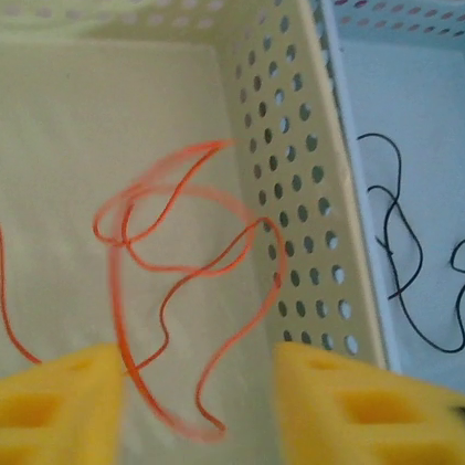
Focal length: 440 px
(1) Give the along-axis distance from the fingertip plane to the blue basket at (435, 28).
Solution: about 26.2 centimeters
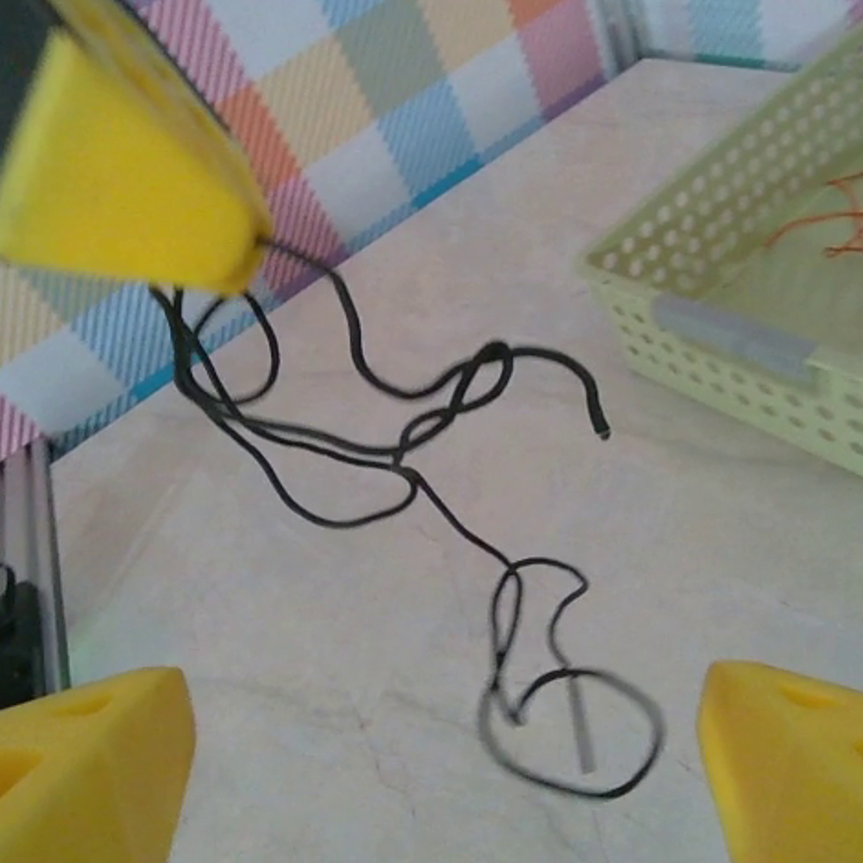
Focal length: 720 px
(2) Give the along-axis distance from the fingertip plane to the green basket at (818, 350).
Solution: about 19.4 centimeters
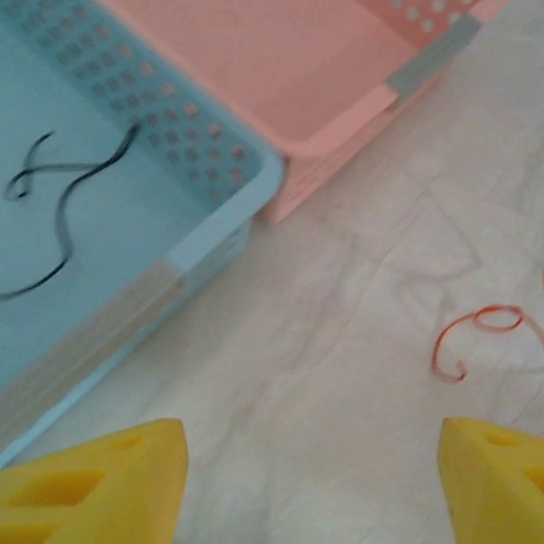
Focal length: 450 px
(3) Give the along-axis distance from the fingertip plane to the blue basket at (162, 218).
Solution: about 16.8 centimeters
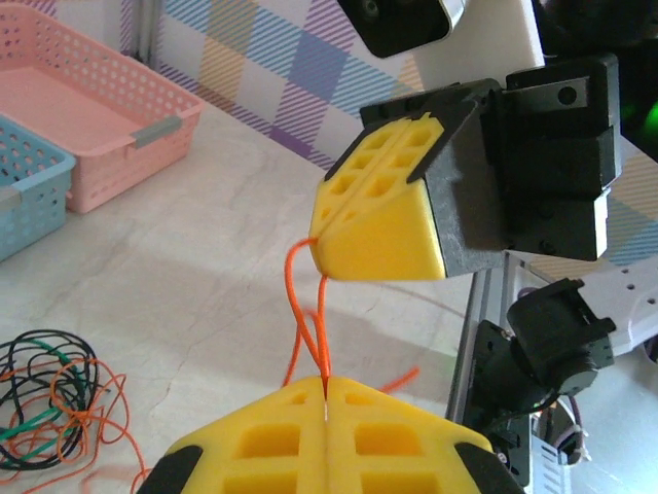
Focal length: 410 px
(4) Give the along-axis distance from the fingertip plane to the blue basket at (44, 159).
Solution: about 30.4 centimeters
